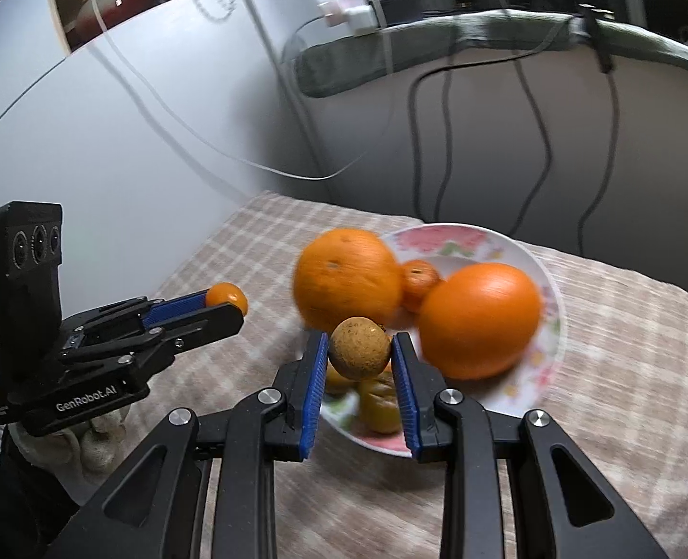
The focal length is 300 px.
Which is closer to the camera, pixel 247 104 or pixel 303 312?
pixel 303 312

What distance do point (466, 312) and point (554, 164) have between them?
0.890 ft

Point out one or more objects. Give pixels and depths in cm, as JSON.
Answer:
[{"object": "round brown longan", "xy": [359, 354], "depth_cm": 10.9}, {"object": "small mandarin", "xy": [419, 277], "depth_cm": 20.0}]

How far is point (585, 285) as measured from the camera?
17.7 centimetres

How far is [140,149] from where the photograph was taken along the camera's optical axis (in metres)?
0.32

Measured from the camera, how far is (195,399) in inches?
9.24

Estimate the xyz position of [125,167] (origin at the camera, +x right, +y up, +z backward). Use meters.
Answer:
(-0.312, 0.153, -0.310)

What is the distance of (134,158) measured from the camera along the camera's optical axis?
316 mm

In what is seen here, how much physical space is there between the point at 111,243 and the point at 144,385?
0.35 meters

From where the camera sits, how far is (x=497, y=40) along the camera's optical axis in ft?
0.63

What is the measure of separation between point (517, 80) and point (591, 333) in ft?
0.85

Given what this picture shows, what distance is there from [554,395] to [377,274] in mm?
141

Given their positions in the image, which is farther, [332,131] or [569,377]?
[332,131]

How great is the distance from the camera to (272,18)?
0.36m

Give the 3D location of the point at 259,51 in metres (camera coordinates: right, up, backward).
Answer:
(-0.153, 0.393, -0.385)

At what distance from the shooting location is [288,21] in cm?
38.0

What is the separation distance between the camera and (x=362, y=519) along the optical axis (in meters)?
0.13

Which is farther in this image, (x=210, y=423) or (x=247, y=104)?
(x=247, y=104)
